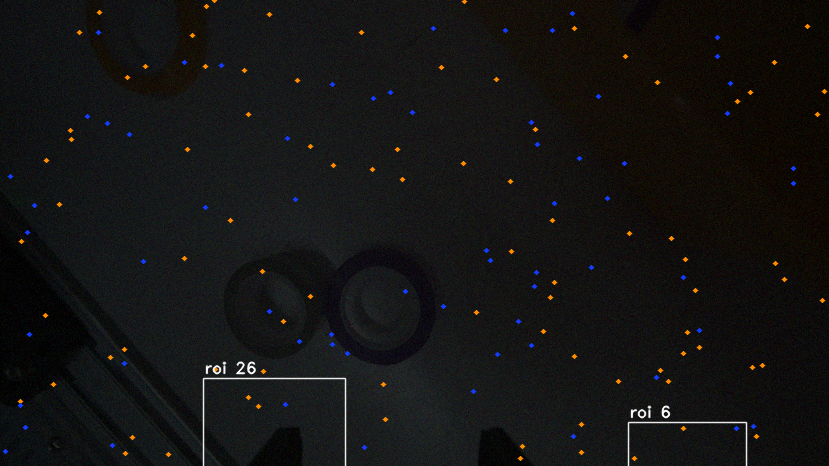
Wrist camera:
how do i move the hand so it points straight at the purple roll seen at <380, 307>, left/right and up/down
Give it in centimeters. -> Left: 1.1 cm and up: 0.3 cm
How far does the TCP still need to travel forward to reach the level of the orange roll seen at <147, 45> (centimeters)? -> 11.1 cm
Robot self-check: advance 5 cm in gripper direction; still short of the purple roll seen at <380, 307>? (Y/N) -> Y
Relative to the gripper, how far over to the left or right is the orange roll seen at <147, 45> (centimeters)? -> Left: 12.1 cm
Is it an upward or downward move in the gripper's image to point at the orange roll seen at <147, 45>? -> Up
